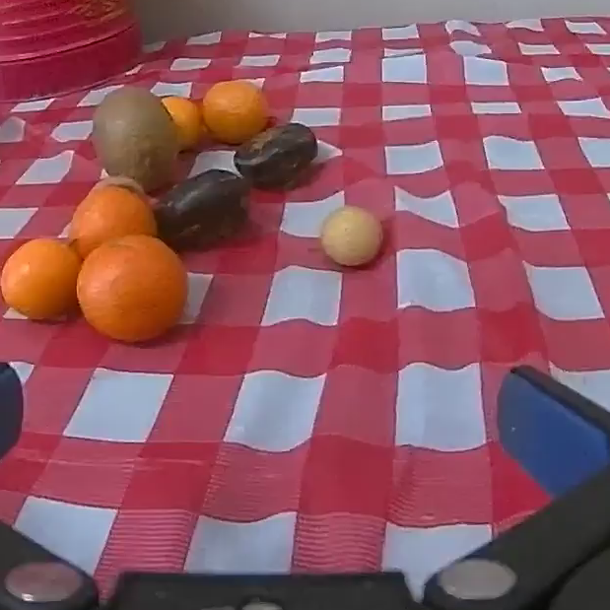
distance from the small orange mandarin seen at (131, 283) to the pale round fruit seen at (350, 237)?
3.5 in.
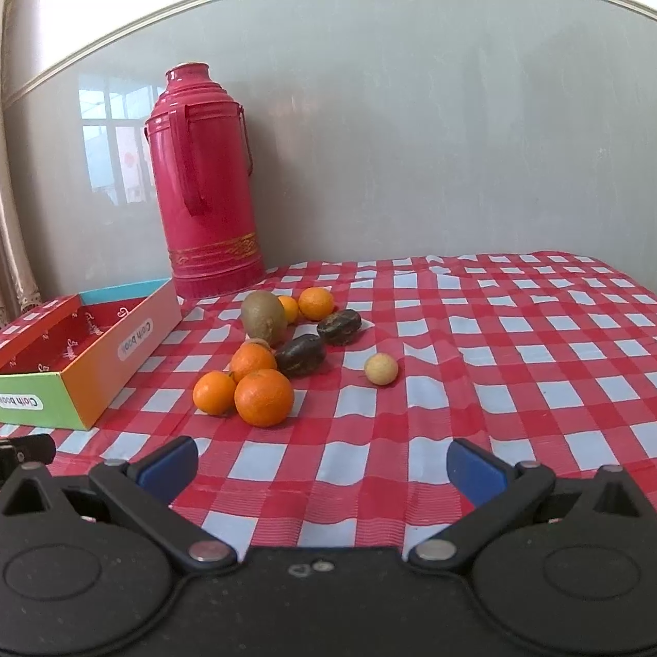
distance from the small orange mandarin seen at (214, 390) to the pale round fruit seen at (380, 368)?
4.9 in.
